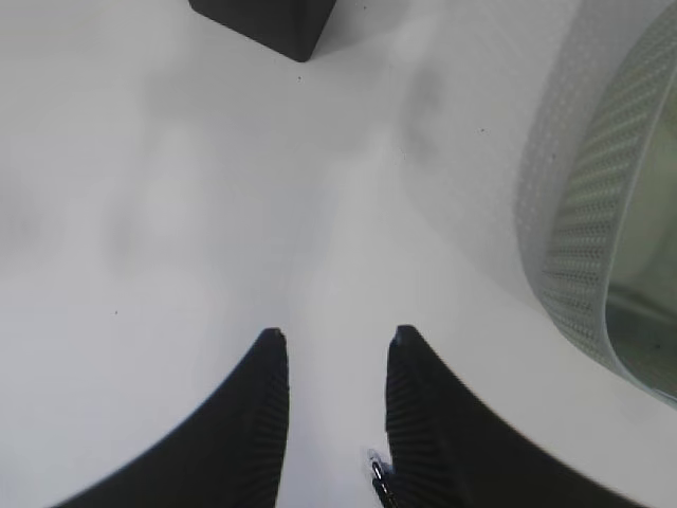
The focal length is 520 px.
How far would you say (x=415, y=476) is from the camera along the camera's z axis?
9.1 cm

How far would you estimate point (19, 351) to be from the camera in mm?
288

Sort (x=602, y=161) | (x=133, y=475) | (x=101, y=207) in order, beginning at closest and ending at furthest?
(x=133, y=475) → (x=602, y=161) → (x=101, y=207)

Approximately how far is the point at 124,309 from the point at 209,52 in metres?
0.15

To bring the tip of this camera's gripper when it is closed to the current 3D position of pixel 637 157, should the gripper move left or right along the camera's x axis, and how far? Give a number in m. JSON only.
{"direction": "right", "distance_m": 0.122}

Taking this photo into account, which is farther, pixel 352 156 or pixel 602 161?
pixel 352 156

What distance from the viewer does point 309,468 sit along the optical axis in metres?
0.29

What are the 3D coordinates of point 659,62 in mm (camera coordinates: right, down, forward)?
(142, -76, 233)

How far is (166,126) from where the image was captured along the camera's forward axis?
11.53 inches

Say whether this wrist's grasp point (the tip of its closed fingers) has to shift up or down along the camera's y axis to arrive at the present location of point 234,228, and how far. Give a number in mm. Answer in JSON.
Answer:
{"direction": "up", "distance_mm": 28}

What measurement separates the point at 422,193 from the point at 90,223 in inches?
7.36

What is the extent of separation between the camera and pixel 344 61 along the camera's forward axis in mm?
298

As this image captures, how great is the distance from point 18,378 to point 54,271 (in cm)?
6.2

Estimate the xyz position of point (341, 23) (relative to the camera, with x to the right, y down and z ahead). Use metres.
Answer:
(0.001, -0.119, 0.298)

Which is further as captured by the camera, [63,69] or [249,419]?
[63,69]

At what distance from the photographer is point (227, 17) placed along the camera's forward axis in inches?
10.89

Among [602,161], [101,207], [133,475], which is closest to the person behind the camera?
[133,475]

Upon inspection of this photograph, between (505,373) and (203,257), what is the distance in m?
0.18

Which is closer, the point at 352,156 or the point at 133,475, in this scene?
the point at 133,475

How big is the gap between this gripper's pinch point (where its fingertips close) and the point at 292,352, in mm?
179

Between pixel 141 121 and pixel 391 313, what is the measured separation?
0.18 metres

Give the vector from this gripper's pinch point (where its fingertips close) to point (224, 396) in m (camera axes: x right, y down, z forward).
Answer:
(-0.018, 0.002, -0.034)

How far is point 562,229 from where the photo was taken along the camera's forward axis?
0.930 feet

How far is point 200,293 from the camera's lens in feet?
0.96

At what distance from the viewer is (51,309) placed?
0.29m

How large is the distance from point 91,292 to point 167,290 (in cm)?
4.1

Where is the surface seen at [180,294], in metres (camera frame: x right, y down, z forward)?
(-0.090, 0.034, 0.292)
